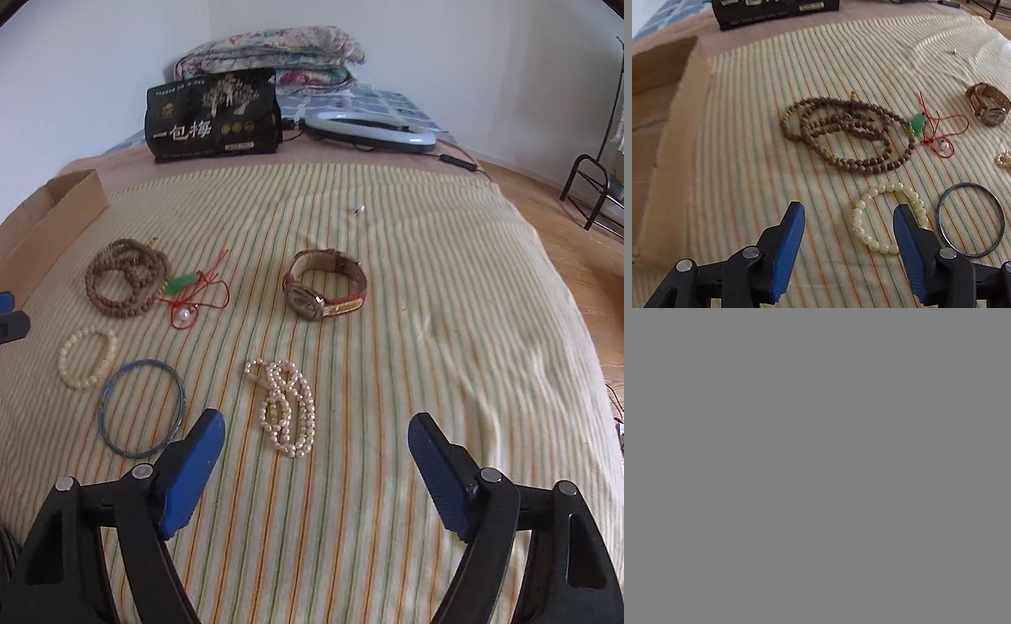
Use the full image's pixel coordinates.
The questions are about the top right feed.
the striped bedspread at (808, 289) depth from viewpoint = 14.4 cm
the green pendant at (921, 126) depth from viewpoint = 21.4 cm
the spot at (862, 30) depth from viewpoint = 32.6 cm
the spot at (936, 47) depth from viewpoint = 30.0 cm
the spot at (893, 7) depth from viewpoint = 39.6 cm
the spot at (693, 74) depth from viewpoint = 20.7 cm
